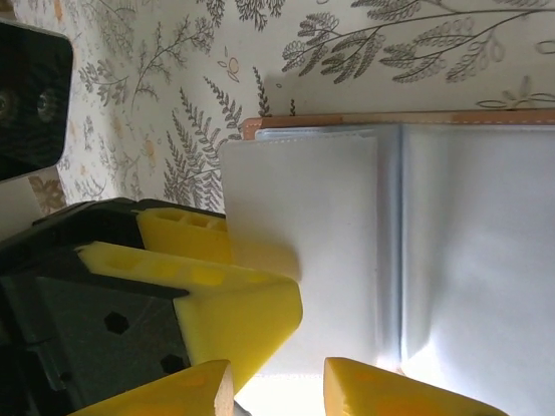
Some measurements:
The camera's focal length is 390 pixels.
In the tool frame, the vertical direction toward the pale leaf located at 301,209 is up.
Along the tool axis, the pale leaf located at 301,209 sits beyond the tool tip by 5 cm.
